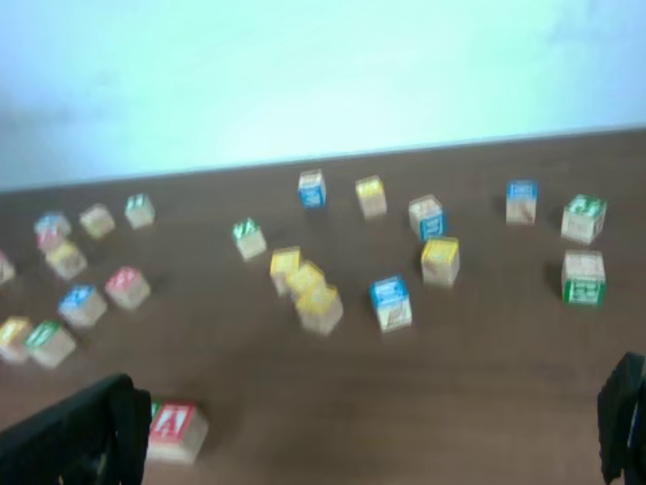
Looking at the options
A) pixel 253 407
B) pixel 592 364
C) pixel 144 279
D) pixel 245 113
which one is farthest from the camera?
pixel 245 113

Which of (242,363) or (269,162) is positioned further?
(269,162)

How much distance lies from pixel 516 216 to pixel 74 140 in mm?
740

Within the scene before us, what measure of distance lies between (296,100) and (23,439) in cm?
63.0

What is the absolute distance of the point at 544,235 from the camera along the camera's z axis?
17.48 inches

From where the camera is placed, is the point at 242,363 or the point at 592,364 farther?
the point at 242,363

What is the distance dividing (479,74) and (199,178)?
0.468 m

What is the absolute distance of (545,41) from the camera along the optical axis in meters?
0.524

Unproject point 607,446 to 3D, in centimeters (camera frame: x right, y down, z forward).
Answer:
(5.9, 4.2, 8.6)

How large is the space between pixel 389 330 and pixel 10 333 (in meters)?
0.403

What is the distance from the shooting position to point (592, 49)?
1.698 ft

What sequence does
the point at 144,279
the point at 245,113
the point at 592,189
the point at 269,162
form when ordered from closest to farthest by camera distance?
the point at 592,189 < the point at 144,279 < the point at 245,113 < the point at 269,162

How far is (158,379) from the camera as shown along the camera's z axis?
1.390ft

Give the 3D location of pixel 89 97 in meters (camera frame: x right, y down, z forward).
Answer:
(-0.376, -0.234, 0.727)

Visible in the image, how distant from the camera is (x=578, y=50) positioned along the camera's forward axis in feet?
1.713

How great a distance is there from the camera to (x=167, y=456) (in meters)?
0.351

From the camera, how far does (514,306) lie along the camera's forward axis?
384mm

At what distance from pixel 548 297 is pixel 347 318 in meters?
0.186

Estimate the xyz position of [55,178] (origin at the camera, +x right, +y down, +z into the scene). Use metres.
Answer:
(-0.508, -0.122, 0.862)

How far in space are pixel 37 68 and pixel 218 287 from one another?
0.508 metres

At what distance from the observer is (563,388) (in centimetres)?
31.5

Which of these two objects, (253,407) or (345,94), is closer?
(253,407)

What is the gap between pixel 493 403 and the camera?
0.320 meters
